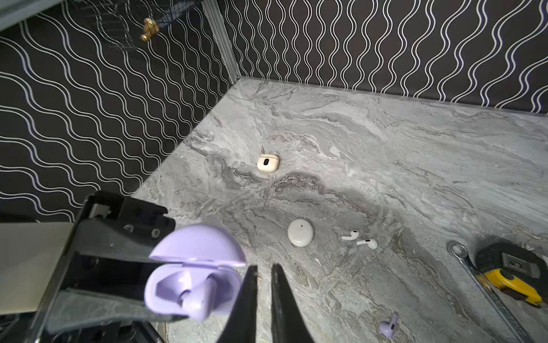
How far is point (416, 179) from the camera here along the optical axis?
1.280 ft

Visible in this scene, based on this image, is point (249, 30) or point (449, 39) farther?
point (249, 30)

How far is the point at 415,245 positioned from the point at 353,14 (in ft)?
1.686

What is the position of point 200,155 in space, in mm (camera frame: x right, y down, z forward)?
(-196, -33, 586)

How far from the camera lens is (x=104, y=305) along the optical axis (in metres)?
0.106

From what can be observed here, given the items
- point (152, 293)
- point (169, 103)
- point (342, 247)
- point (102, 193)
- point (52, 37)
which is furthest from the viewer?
point (169, 103)

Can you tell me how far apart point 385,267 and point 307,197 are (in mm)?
177

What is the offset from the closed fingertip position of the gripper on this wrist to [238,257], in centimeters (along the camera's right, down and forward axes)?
(-1.2, -0.8, 0.0)

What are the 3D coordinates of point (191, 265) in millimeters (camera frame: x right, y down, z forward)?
(-37, 47, 97)

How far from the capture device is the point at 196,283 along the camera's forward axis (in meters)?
0.097

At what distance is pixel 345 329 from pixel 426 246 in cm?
18.8

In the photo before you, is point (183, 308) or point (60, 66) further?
point (60, 66)

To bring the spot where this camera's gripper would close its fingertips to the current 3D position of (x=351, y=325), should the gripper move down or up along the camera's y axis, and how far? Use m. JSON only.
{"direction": "down", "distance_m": 0.176}

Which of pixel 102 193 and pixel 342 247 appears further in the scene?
pixel 342 247

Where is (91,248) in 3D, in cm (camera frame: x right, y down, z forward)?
(-10.8, 4.8, 12.0)

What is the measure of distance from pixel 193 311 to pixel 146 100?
634 mm

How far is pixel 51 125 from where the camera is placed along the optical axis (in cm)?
42.3

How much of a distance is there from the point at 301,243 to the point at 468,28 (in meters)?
0.542

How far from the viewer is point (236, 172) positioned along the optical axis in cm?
51.4

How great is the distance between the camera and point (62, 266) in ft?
0.402

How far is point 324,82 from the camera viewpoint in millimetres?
656

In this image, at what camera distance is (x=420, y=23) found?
1.420ft

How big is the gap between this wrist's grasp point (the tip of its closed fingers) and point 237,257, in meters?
0.015

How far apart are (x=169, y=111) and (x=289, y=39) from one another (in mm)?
452

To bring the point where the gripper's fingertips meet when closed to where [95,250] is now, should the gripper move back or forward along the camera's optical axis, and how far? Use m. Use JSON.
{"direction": "forward", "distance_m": 0.025}

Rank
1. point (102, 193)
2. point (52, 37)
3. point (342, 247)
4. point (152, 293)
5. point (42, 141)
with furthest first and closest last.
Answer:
point (42, 141), point (52, 37), point (342, 247), point (102, 193), point (152, 293)

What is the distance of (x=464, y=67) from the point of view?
1.456ft
